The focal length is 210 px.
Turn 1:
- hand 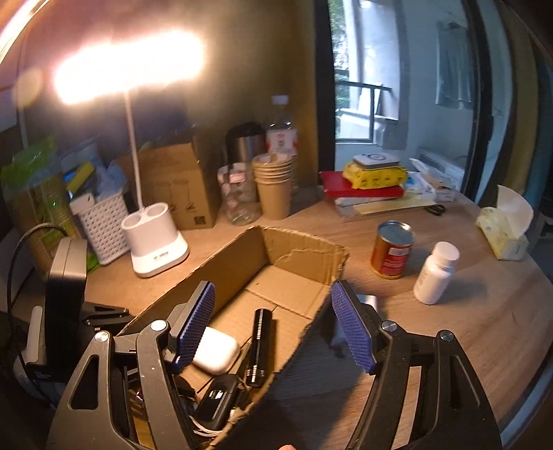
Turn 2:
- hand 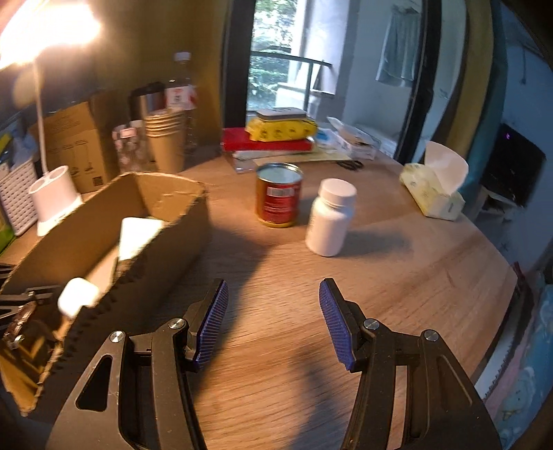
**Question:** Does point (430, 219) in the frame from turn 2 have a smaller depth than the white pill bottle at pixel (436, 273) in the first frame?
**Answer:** no

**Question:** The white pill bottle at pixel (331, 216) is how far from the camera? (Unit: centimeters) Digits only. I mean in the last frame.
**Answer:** 19.5

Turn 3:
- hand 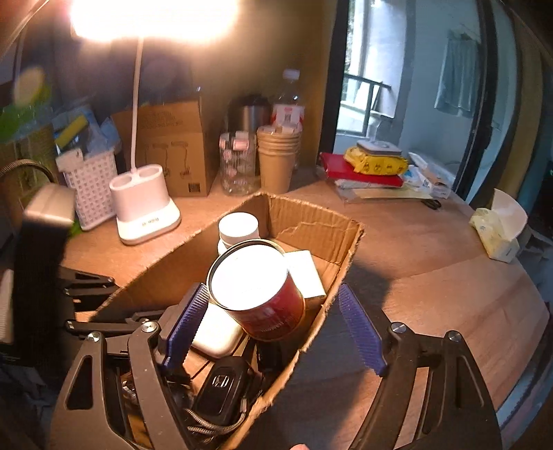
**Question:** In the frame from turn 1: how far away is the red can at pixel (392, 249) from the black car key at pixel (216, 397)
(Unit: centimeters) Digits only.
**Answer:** 24.9

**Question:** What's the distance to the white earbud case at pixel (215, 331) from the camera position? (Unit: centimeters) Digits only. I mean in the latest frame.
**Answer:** 15.6

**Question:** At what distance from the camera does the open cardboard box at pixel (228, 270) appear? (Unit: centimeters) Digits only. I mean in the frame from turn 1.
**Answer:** 24.6

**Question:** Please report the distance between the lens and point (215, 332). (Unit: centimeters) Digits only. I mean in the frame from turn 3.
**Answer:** 15.4

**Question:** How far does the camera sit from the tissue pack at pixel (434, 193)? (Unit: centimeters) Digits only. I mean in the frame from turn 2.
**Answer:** 27.9

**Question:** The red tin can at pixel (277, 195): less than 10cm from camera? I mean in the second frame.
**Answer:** no

